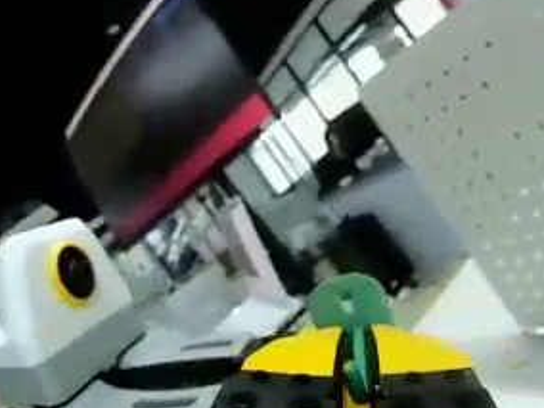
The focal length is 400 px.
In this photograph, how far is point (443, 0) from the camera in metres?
2.310

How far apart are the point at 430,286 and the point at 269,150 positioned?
386.4 centimetres

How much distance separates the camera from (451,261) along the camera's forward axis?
2323 millimetres

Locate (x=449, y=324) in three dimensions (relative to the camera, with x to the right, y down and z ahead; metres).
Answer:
(0.267, 0.200, 0.579)

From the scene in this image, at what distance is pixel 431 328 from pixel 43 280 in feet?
1.989

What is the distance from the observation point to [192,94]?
2.384 feet

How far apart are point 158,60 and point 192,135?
163 millimetres

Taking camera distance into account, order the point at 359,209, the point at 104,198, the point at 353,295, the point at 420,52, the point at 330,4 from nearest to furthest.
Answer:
1. the point at 353,295
2. the point at 420,52
3. the point at 104,198
4. the point at 359,209
5. the point at 330,4

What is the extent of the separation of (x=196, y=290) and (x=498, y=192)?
4.305 m

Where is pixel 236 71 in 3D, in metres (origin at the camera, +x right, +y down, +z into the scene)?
(-0.065, -0.221, 0.666)

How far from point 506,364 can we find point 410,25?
3.873m

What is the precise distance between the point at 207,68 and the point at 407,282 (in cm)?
221.4

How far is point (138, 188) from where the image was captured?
89.3 cm

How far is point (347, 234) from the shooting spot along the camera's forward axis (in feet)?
8.504

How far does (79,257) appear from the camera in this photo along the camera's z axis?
6.18 inches

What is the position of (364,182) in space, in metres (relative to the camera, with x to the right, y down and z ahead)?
(0.592, -0.131, 2.547)

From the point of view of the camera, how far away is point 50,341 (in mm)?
127

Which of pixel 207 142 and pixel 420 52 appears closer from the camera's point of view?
pixel 420 52

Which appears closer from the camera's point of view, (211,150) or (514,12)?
(514,12)

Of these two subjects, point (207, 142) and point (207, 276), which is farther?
point (207, 276)

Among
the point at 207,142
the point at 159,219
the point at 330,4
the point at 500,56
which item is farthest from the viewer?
the point at 330,4

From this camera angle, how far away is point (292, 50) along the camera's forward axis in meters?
5.089

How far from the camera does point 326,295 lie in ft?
0.429
